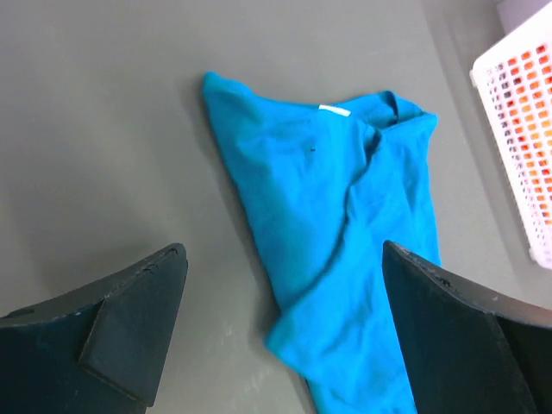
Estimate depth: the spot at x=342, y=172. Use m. 0.21 m.
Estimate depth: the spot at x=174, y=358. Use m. 0.16 m.
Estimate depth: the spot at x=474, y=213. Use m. 0.36 m.
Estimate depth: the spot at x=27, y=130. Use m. 0.13 m.
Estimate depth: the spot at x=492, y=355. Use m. 0.07 m.
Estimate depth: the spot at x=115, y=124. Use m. 0.15 m.
